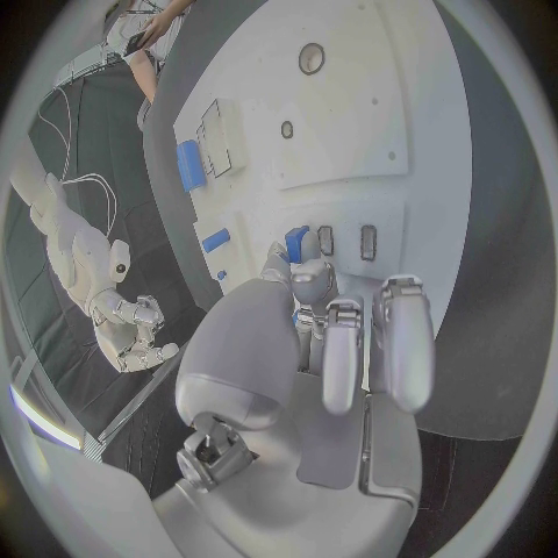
[INFO] farther from camera (pixel (174, 319) vs pixel (360, 141)): Pixel (174, 319).
[INFO] pixel (171, 386) camera range: 82.1 cm.
[INFO] closest between pixel (396, 237) and pixel (141, 290): Pixel (396, 237).
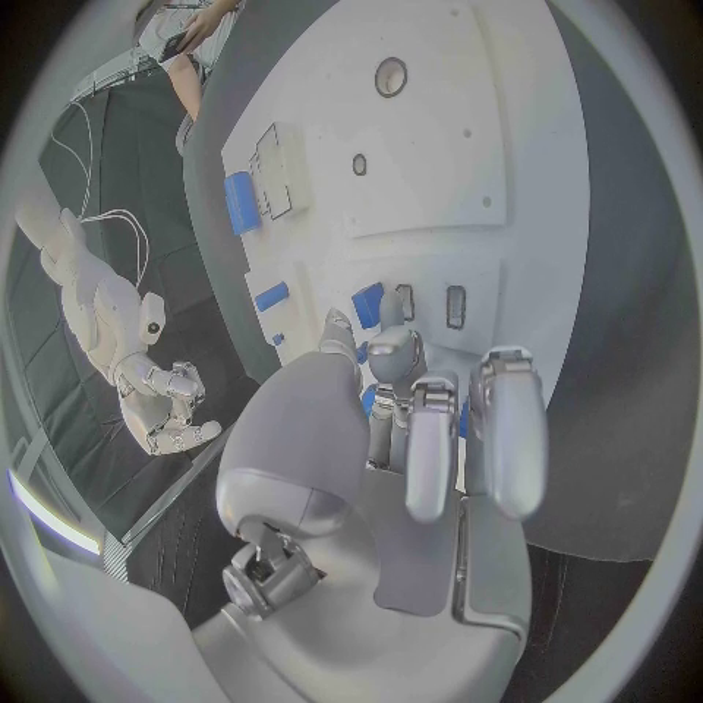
[INFO] farther from camera (the small blue peg at pixel (368, 306) vs pixel (233, 309)): Pixel (233, 309).
[INFO] pixel (478, 226) camera range: 9.1 cm.
[INFO] closest between pixel (277, 296) and pixel (472, 267): Pixel (472, 267).
